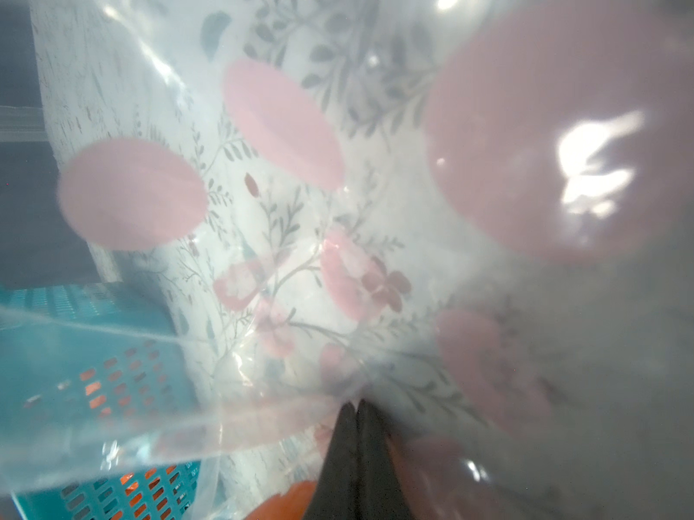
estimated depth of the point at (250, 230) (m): 0.12
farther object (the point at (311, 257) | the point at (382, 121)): point at (311, 257)
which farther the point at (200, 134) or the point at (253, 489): point at (253, 489)
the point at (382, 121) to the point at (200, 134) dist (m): 0.09
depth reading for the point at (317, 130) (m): 0.08
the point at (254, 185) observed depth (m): 0.11
